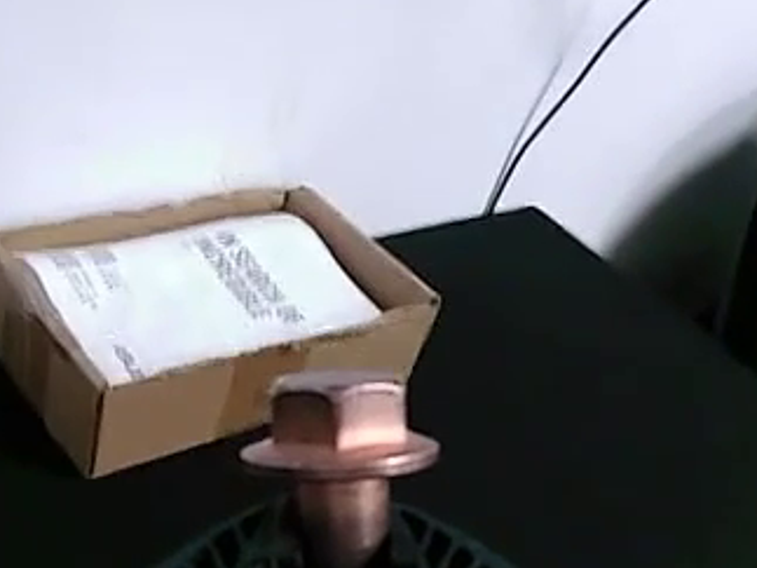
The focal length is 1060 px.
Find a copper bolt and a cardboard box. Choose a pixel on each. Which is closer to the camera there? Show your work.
Copper bolt: pixel (343, 442), depth: about 11.7 cm
Cardboard box: pixel (108, 426), depth: about 40.8 cm
Comparison: 11.7 < 40.8
Closer to the camera: copper bolt
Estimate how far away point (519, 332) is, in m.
0.633
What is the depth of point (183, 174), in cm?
51.6
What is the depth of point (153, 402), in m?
0.418
